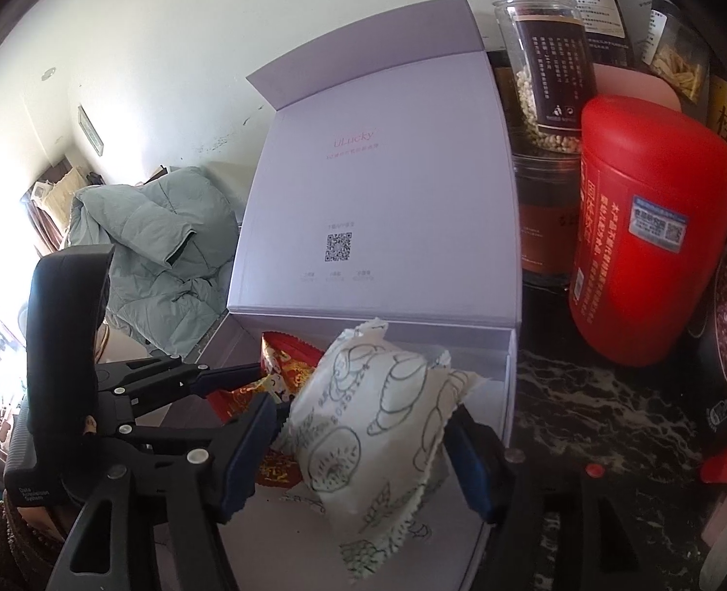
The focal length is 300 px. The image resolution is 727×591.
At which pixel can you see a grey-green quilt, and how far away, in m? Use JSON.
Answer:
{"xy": [158, 243], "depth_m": 0.604}

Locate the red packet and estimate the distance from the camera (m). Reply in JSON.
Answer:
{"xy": [285, 364], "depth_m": 0.178}

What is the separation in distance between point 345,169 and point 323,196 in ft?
0.084

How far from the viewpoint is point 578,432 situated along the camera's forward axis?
0.132 metres

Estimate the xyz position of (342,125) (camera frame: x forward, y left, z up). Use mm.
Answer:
(219, 16, 141)

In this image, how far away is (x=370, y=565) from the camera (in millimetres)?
69

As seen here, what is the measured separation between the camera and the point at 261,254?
0.757 ft

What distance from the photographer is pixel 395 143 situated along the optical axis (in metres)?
0.189

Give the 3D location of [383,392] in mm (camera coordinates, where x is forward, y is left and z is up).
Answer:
(83, -6, -28)

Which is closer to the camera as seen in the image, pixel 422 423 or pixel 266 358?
pixel 422 423

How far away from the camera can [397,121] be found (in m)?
0.193

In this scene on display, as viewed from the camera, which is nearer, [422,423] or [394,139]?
[422,423]

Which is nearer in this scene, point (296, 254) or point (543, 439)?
point (543, 439)

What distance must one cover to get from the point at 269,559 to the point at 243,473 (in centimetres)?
13.9

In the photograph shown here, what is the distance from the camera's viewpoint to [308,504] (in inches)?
6.04

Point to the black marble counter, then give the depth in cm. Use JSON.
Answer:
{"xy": [602, 408], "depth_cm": 13.4}

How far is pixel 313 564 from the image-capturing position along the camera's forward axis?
0.124 m

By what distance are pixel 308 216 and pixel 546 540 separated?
260mm

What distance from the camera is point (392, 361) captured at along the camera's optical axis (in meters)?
0.087

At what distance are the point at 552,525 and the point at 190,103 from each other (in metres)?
0.921
